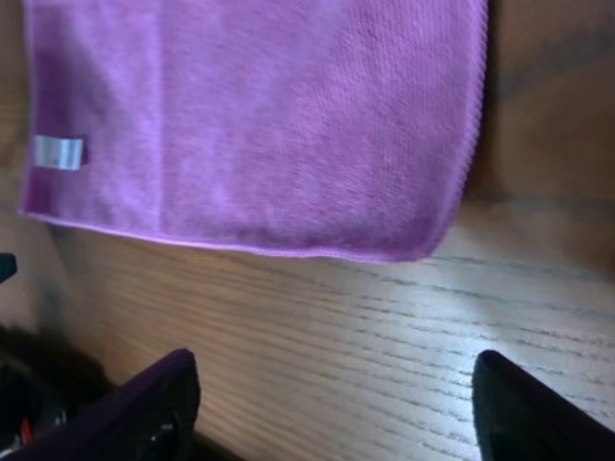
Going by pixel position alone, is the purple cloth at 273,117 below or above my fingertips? The purple cloth at 273,117 appears above the fingertips in the image.
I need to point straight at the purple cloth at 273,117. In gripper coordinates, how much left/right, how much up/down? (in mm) Shift 25 millimeters to the left and 40 millimeters up.
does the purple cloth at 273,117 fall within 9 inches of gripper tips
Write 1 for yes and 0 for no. 1
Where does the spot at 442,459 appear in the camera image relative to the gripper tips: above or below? The spot at 442,459 appears below the gripper tips in the camera image.
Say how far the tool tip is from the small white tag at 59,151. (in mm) Close to 279 millimeters.
